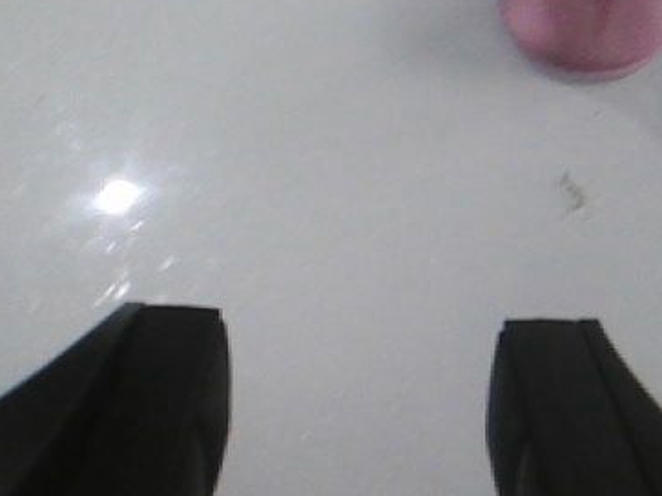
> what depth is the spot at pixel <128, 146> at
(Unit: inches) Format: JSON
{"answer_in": 16.2}
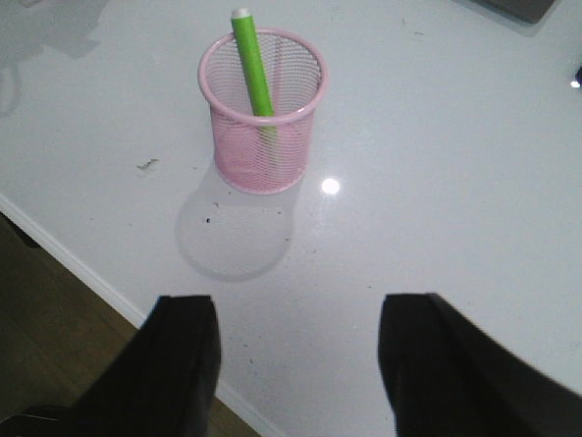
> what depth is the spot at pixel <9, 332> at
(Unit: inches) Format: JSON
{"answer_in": 43.1}
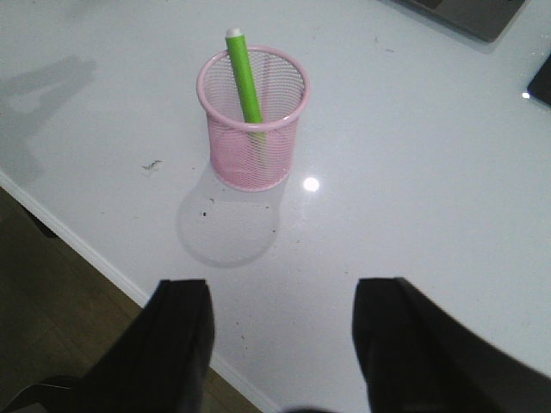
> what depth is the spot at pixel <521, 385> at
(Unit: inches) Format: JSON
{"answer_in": 2.8}
